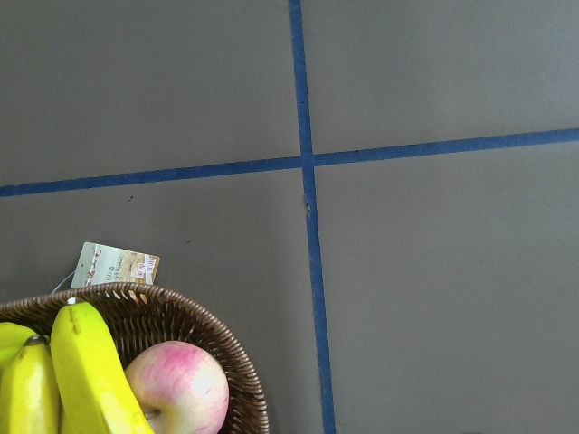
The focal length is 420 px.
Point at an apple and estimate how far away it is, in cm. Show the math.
Location: (175, 384)
Edges: (131, 387), (228, 387)
Apparent span = 228 - 131 = 97 px
Physical span ≈ 6.7 cm
Depth = focal length × physical span / apparent span = 420 × 6.7 / 97 = 29.0 cm
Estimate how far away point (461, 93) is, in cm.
34.2
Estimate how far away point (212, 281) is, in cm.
36.5
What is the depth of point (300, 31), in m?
0.35
